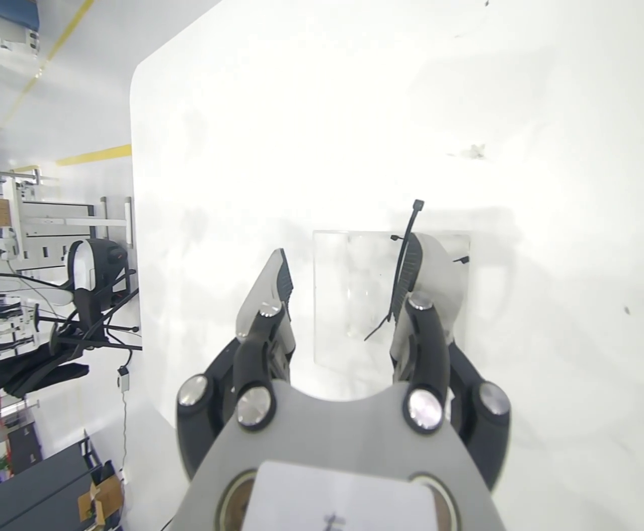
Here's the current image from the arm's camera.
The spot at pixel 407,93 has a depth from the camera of 15.3 centimetres.
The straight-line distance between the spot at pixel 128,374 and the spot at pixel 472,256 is 362.6 centimetres.
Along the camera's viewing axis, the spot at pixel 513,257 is 12.8 centimetres out.
